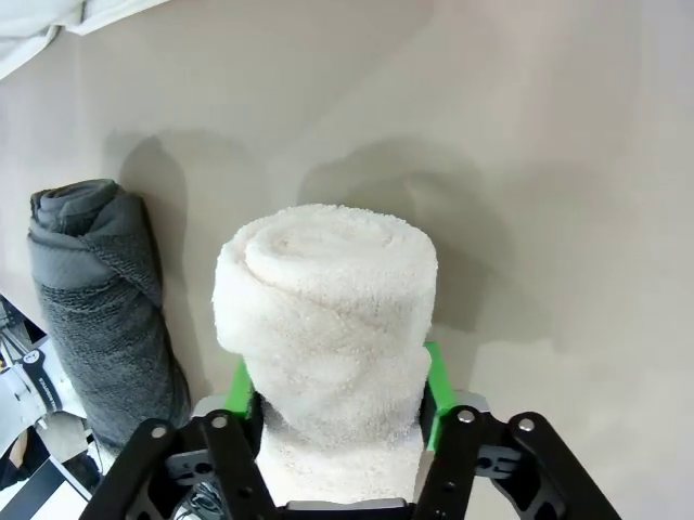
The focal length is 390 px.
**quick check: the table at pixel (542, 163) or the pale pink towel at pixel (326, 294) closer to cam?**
the pale pink towel

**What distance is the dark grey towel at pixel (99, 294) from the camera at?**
6.8 in

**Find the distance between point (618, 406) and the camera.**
5.6 in

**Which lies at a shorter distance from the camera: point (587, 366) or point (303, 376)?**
point (303, 376)

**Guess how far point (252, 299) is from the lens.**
4.1 in

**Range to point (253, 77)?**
6.0 in

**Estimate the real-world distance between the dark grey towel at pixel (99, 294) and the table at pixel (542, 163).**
8.1 in

